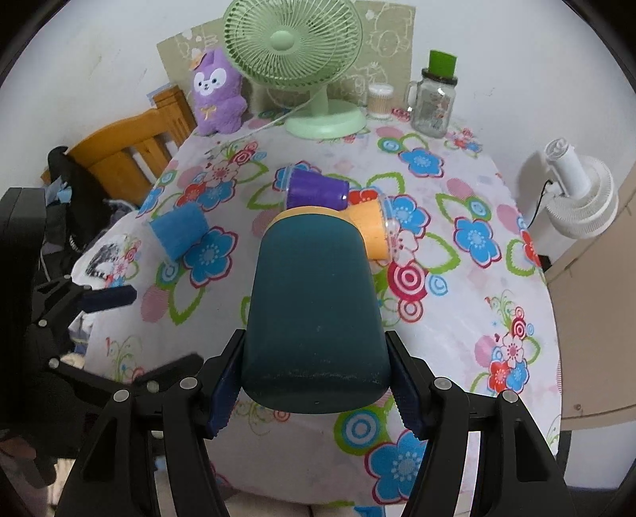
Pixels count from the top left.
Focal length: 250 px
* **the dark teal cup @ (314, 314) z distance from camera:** 9.1 cm
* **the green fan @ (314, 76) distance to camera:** 29.2 cm
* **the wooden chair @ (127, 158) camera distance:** 59.0 cm
